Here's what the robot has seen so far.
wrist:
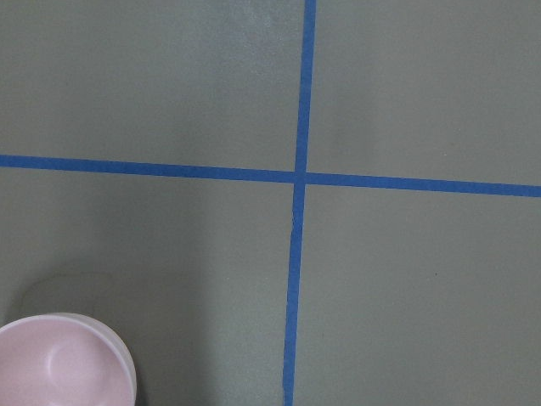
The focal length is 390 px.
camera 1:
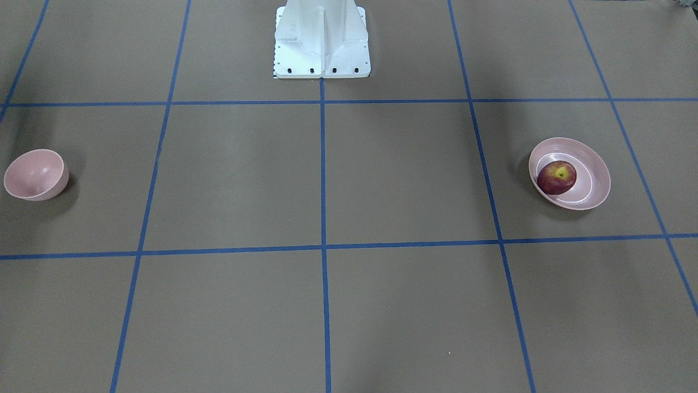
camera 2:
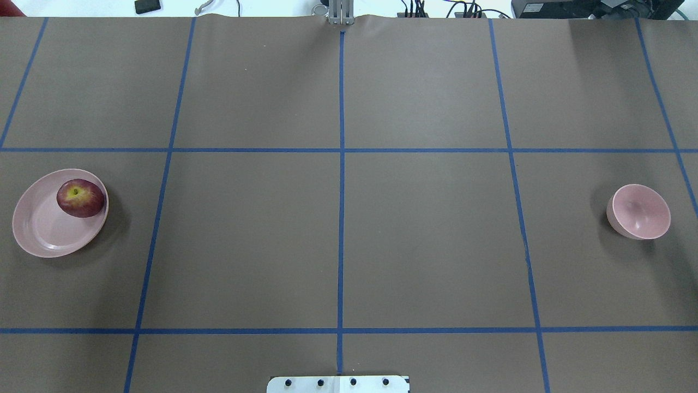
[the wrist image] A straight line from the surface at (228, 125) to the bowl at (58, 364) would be 25 cm long.
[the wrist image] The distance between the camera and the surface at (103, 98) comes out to 33 cm.
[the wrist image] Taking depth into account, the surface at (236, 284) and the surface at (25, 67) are 25 cm apart.
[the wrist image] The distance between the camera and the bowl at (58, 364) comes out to 33 cm.
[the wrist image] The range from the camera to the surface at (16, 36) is 32 cm.
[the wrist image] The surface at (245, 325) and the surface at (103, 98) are 23 cm apart.
